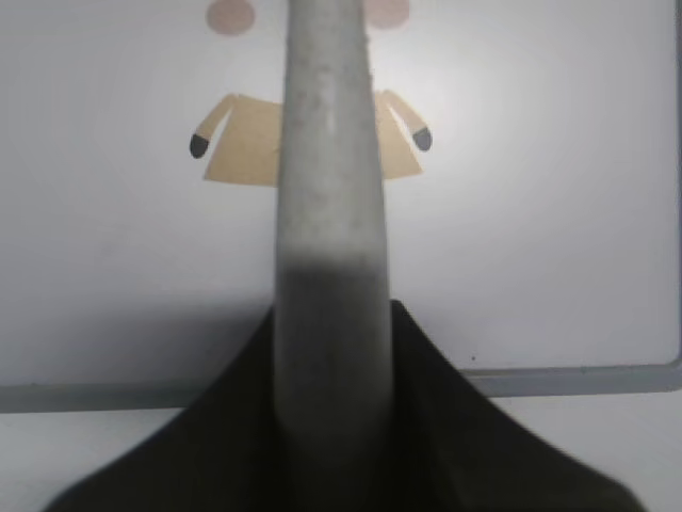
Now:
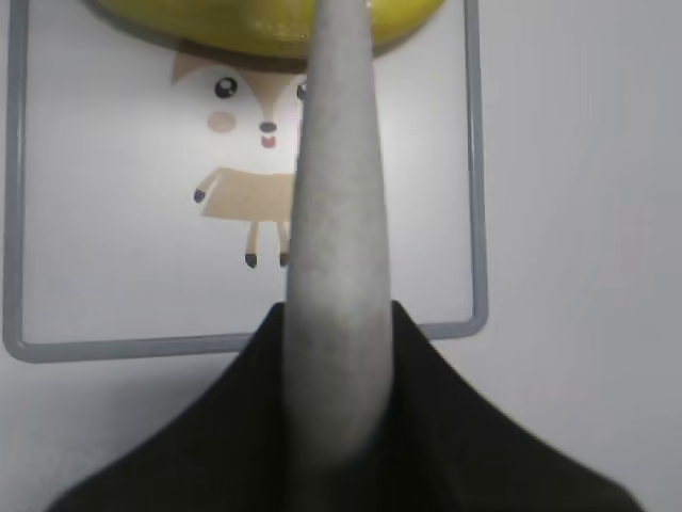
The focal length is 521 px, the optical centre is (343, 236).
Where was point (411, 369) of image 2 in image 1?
on the gripper
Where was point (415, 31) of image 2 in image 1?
out of view
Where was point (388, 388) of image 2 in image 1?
on the gripper
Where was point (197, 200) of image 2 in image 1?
[196, 153]
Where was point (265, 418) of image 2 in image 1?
on the gripper
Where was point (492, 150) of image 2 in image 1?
out of view
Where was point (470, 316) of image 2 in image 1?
[676, 351]
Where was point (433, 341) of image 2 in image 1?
[603, 393]
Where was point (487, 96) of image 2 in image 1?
out of view
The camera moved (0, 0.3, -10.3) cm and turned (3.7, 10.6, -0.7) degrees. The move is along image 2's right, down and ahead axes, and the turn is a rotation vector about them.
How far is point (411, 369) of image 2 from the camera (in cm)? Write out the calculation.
In image 1: it moves with the camera, so can't triangulate
Depth ≈ 8.8 cm
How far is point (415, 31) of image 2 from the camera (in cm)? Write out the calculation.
In image 1: out of view, so can't triangulate
Depth ≈ 26.1 cm
